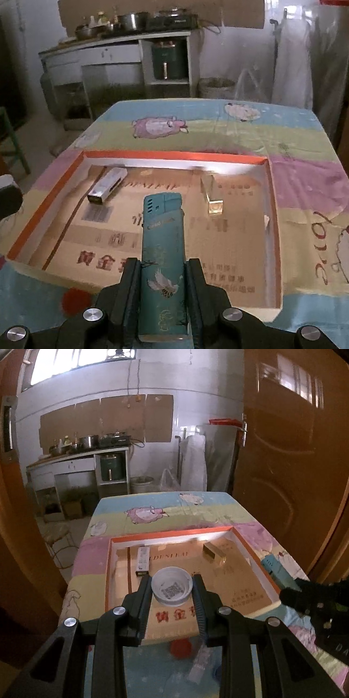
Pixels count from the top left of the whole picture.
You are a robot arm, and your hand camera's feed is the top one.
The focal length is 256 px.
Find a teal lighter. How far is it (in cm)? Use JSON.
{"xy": [162, 246], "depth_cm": 12.8}
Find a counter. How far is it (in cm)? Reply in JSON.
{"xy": [305, 147], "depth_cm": 42.6}
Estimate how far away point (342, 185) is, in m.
0.340
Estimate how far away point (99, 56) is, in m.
1.575
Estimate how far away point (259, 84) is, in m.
1.215
